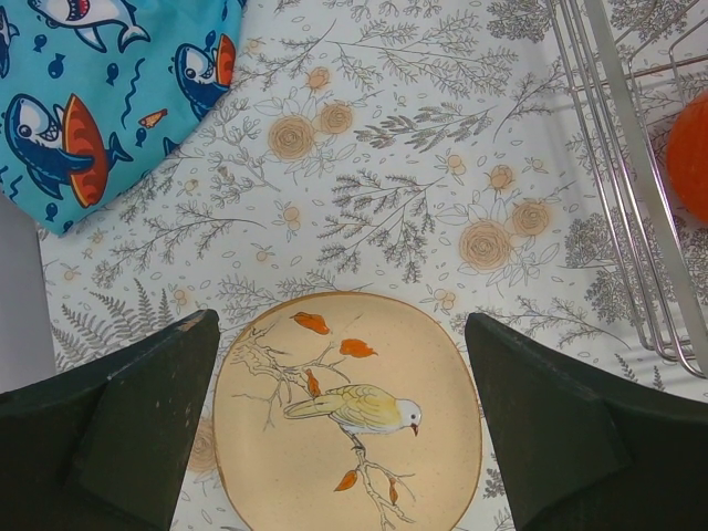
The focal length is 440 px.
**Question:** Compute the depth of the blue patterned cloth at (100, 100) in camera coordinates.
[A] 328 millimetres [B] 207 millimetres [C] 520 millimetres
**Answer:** A

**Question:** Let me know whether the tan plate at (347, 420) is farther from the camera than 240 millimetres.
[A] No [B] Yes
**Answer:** B

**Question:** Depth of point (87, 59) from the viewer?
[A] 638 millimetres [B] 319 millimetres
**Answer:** B

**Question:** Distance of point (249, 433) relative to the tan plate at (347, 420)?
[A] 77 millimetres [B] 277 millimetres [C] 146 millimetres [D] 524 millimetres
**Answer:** A

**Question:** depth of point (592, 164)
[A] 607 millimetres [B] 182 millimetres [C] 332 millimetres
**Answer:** C

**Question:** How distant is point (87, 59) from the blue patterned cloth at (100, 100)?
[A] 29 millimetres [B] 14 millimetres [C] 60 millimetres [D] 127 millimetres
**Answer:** A

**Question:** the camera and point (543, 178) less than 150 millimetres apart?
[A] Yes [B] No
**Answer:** B

